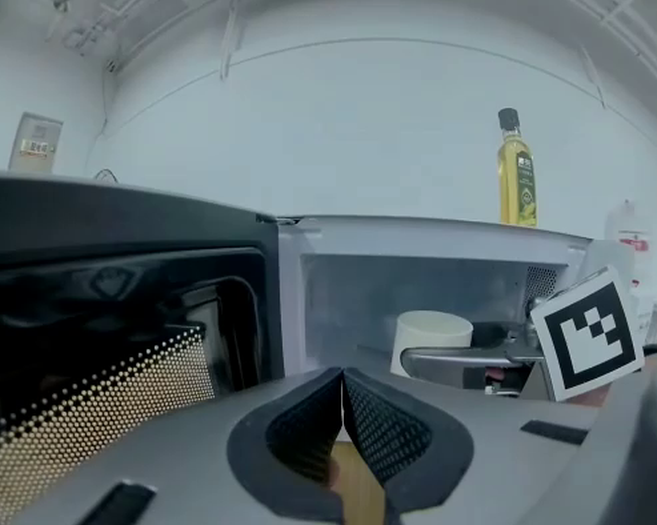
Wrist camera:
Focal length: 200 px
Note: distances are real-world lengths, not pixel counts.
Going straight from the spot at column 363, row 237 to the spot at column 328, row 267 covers 25.1cm.
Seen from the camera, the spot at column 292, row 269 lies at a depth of 16.1cm.
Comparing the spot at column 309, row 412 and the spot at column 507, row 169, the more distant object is the spot at column 507, row 169.
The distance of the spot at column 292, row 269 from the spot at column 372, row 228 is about 7.1cm.
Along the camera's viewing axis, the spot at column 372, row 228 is 15.0cm out.
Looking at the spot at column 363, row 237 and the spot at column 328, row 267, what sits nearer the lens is the spot at column 363, row 237.
